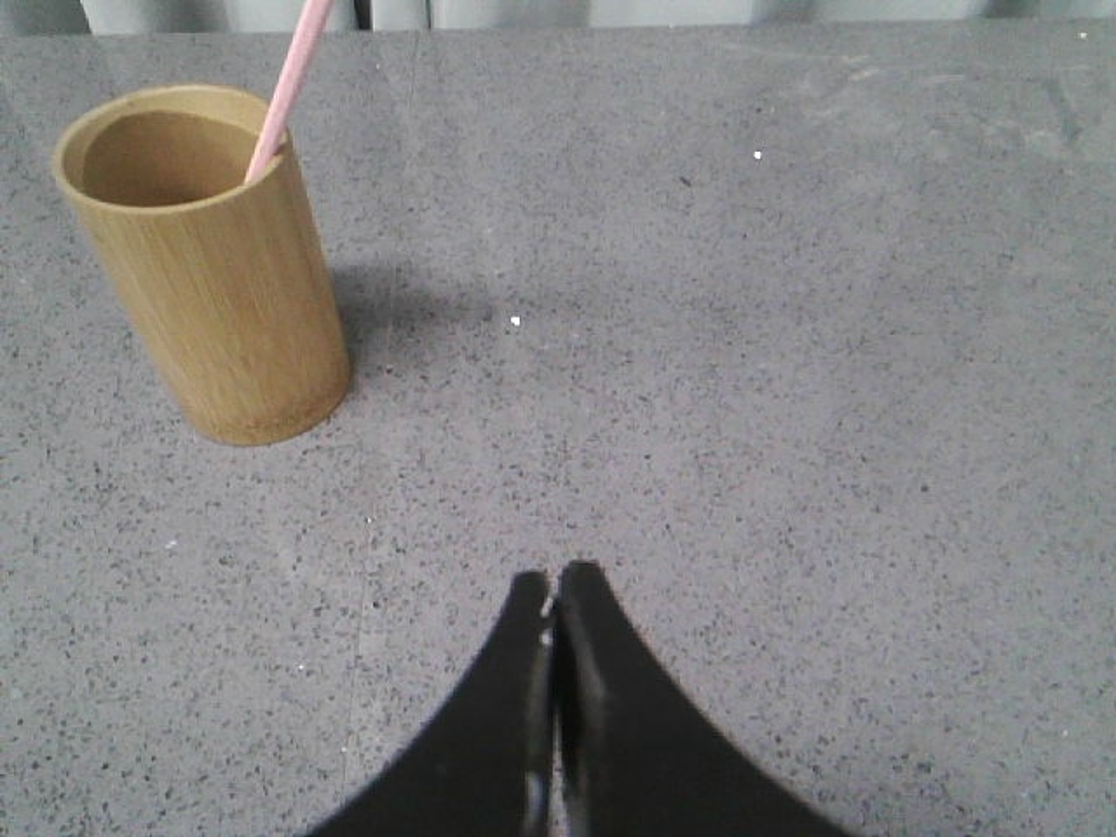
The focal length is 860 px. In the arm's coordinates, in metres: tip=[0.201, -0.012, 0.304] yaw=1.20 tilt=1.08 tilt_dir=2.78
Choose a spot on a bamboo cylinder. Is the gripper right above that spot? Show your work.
Bamboo cylinder: at (211, 257)
Where the gripper would land: below the image
Offset right in the image ≈ -0.123 m
Offset up in the image ≈ 0.181 m
Image right, in the arm's axes = (cos(yaw), sin(yaw)) = (cos(1.20), sin(1.20)) = (0.362, 0.932)
Image up, in the arm's axes = (-sin(yaw), cos(yaw)) = (-0.932, 0.362)
Move = offset right · image right + offset up · image up = -0.123 · (0.362, 0.932) + 0.181 · (-0.932, 0.362) = (-0.213, -0.049) m
Target = tip + move = (0.201, -0.012) + (-0.213, -0.049) = (-0.012, -0.061) m
Length of the move = √((-0.213)² + (-0.049)²) = 0.219 m
Lined up (within 0.02 m)? 0.219 ≥ 0.02, so no
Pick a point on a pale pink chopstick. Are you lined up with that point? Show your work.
Pale pink chopstick: at (297, 56)
Where the gripper would land: below the image
Offset right in the image ≈ -0.083 m
Offset up in the image ≈ 0.211 m
Image right, in the arm's axes = (cos(yaw), sin(yaw)) = (cos(1.20), sin(1.20)) = (0.362, 0.932)
Image up, in the arm's axes = (-sin(yaw), cos(yaw)) = (-0.932, 0.362)
Move = offset right · image right + offset up · image up = -0.083 · (0.362, 0.932) + 0.211 · (-0.932, 0.362) = (-0.227, -0.001) m
Target = tip + move = (0.201, -0.012) + (-0.227, -0.001) = (-0.026, -0.013) m
Length of the move = √((-0.227)² + (-0.001)²) = 0.227 m
Lined up (within 0.02 m)? 0.227 ≥ 0.02, so no
